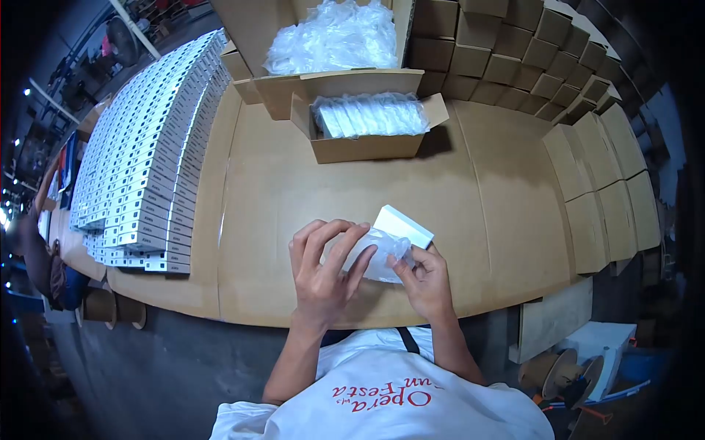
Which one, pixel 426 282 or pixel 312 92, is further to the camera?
pixel 312 92

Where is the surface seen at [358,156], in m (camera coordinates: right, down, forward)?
(0.024, -0.137, 0.469)

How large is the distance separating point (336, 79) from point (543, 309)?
1.561m

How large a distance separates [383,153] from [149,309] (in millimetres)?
1890

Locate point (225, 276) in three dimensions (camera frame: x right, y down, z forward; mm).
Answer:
(-266, 122, 436)

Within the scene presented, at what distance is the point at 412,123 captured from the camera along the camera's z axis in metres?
0.386

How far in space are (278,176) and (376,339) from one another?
416mm

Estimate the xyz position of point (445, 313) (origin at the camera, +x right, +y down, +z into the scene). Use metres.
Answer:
(0.135, 0.127, 0.272)

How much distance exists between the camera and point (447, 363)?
28.7 cm

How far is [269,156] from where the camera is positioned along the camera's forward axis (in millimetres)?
500

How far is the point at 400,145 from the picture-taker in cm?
46.1

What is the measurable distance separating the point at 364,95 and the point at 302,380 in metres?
0.526

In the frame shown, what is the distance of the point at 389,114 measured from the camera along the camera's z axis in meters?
0.393

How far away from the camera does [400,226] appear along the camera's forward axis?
0.314m

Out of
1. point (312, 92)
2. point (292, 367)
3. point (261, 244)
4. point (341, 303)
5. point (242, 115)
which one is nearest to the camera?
point (341, 303)

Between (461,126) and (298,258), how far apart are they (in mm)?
514

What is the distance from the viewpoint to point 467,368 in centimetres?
27.6

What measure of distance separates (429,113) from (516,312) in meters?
1.349

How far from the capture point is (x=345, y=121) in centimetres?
39.6

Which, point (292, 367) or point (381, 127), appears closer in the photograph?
point (292, 367)

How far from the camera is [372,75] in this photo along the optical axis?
1.077ft

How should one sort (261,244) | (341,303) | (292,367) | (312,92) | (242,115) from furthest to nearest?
(242,115) → (261,244) → (312,92) → (292,367) → (341,303)
